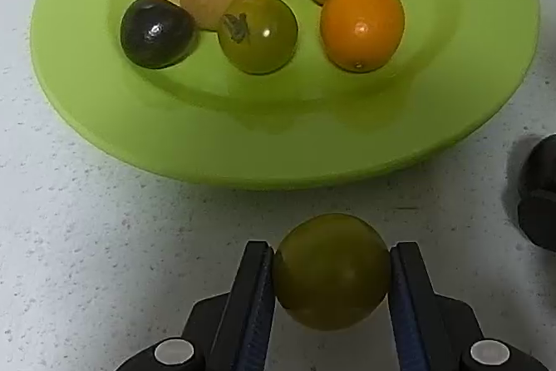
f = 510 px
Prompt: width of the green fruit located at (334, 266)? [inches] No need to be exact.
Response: The green fruit located at (334, 266) is approximately 1 in in width.

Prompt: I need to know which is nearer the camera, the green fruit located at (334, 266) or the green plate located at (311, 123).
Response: Of the green fruit located at (334, 266) and the green plate located at (311, 123), the lower depth value goes to the green fruit.

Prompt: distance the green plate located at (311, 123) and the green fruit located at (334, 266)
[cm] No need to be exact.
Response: Measured in 3D, the distance from the green plate located at (311, 123) to the green fruit located at (334, 266) is 6 cm.

